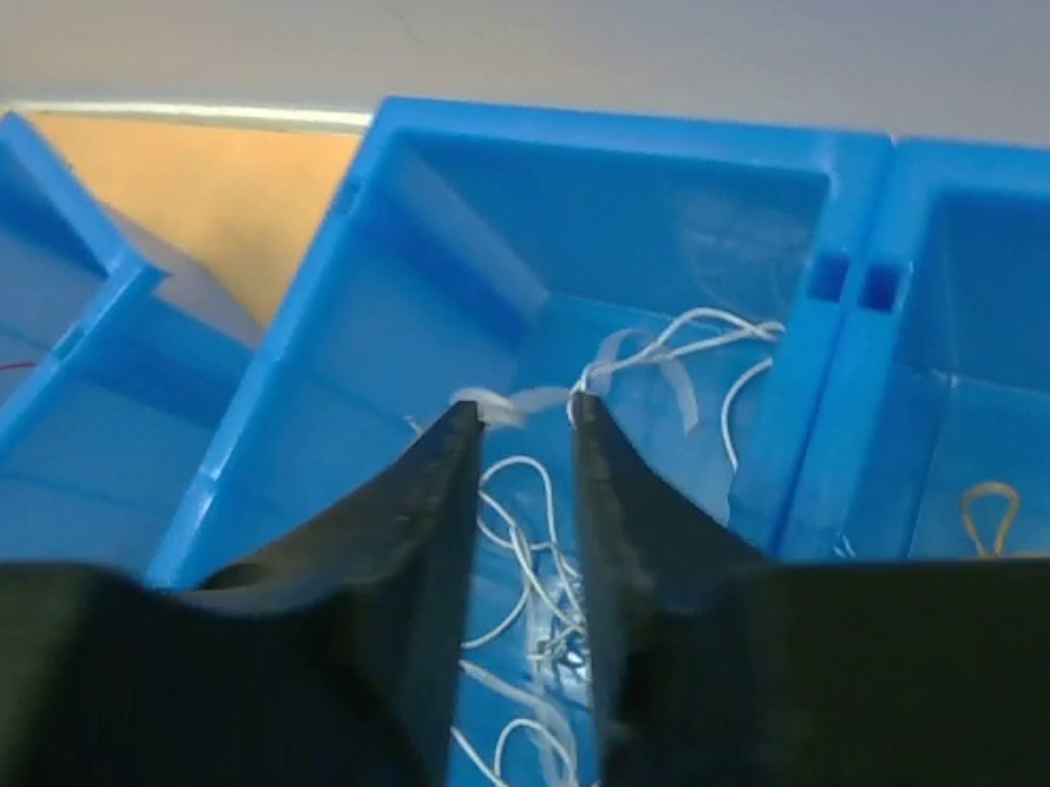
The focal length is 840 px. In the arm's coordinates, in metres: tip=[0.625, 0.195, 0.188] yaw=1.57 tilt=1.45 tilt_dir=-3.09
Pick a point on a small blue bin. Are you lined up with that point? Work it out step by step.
Small blue bin: at (11, 270)
Spot straight below the gripper: (597, 483)
Gap right in the picture ≈ -0.292 m
Gap up in the picture ≈ 0.156 m
Picture right, in the arm's axes = (cos(yaw), sin(yaw)) = (cos(1.57), sin(1.57)) = (0.001, 1.000)
Picture up, in the arm's axes = (-sin(yaw), cos(yaw)) = (-1.000, 0.001)
Move = gap right × picture right + gap up × picture up = -0.292 × (0.001, 1.000) + 0.156 × (-1.000, 0.001) = (-0.156, -0.292) m
Goal = tip + move = (0.625, 0.195) + (-0.156, -0.292) = (0.469, -0.097) m
Distance to move = √((-0.156)² + (-0.292)²) = 0.331 m
Lined up (within 0.02 m)? 0.331 ≥ 0.02, so no
